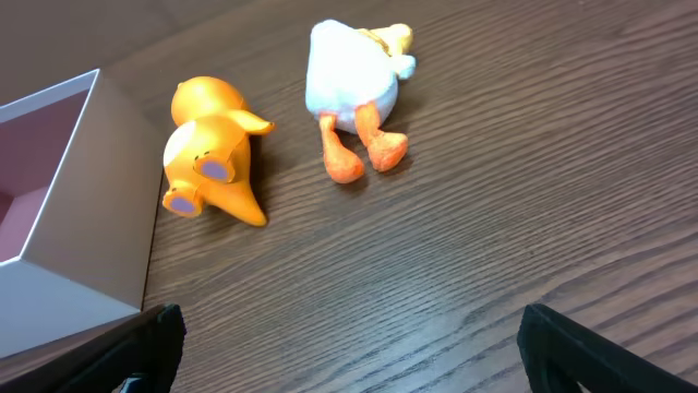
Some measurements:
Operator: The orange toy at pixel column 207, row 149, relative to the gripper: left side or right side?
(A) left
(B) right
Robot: A
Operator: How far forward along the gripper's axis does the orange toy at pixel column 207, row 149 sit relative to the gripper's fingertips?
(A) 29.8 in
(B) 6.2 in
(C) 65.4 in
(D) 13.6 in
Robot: B
